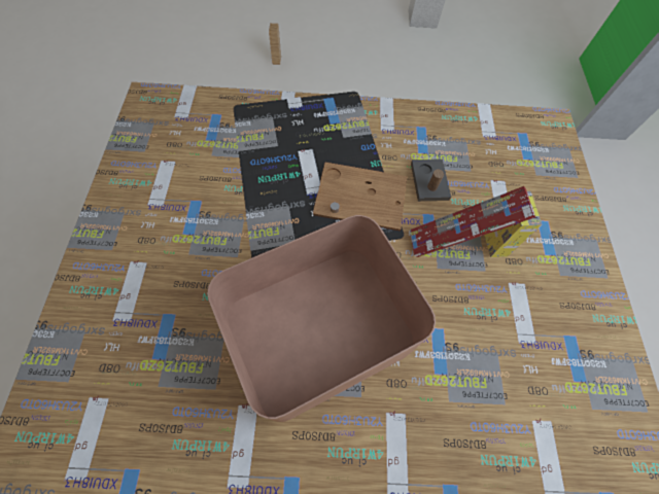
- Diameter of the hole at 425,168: 28 mm
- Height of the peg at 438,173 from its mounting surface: 47 mm
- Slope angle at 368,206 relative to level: 0°
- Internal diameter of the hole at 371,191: 19 mm
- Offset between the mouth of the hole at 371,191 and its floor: 6 mm
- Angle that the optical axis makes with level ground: 64°
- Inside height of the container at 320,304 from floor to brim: 136 mm
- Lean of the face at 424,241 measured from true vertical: 49°
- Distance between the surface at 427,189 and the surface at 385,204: 99 mm
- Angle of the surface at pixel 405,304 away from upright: 0°
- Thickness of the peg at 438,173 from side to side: 21 mm
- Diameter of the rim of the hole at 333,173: 33 mm
